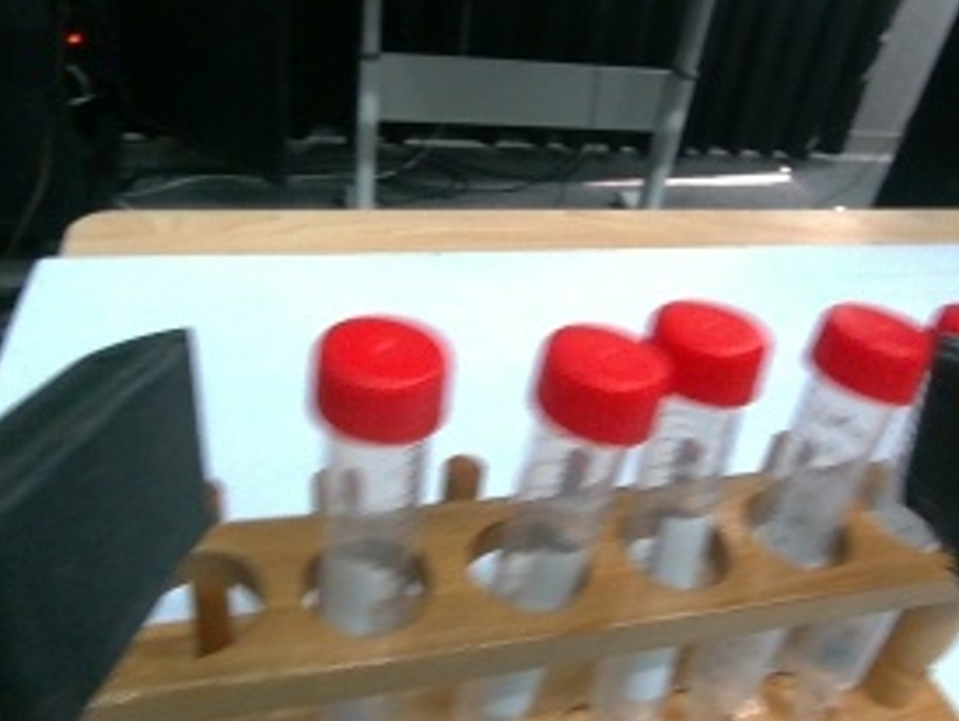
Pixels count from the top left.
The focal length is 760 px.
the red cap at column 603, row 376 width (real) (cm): 1.8
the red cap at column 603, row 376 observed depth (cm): 11.5
